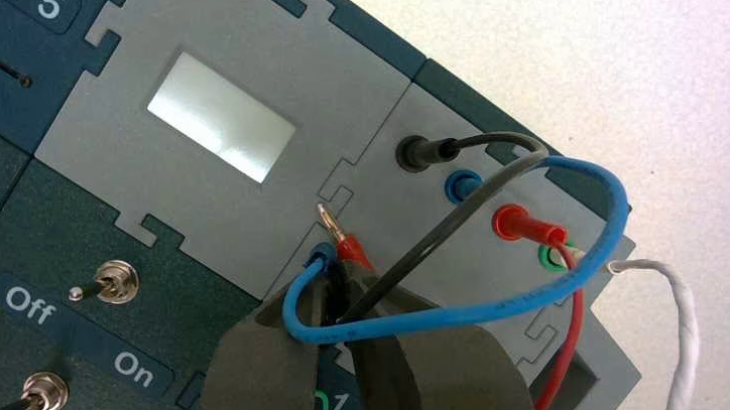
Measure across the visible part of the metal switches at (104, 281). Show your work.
Physical size ≈ 1.5 cm
Endpoints: (103, 301), (106, 261)
Size in the image = √((106 - 103)² + (301 - 261)²) = 40 px
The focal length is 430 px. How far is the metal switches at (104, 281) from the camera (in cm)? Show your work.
Distance from the camera = focal length · physical size / size in the image = 430 · 1.5 / 40 = 16.1 cm
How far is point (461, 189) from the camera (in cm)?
15.8
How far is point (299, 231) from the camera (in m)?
0.161
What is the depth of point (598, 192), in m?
0.163
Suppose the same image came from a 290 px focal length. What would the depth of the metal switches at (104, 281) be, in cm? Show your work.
Distance from the camera = focal length · physical size / size in the image = 290 · 1.5 / 40 = 10.9 cm
